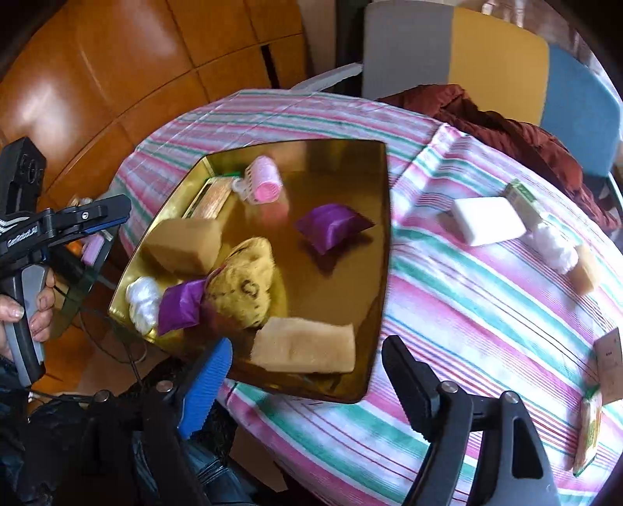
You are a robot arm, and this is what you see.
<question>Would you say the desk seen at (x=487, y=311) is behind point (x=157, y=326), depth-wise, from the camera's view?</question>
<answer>No</answer>
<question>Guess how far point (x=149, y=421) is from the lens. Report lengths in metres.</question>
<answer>0.052 m</answer>
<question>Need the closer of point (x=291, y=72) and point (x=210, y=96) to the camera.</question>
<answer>Point (x=210, y=96)</answer>
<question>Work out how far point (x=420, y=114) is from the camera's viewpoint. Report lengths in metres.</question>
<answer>0.374 m</answer>
